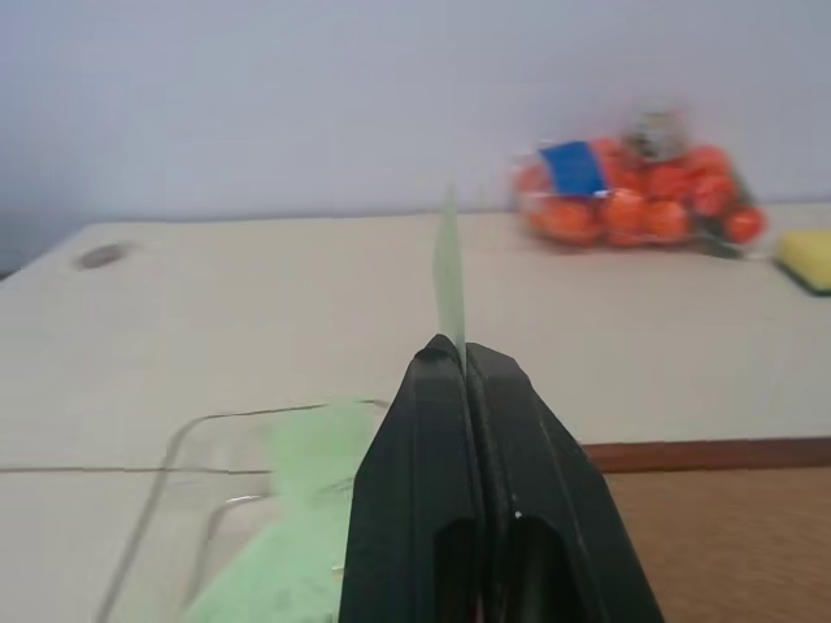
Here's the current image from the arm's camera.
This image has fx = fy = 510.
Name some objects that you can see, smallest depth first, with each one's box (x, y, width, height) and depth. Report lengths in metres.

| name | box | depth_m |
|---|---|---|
| yellow green sponge | [774, 228, 57, 68] | 0.411 |
| bag of orange fruit | [512, 108, 254, 149] | 0.460 |

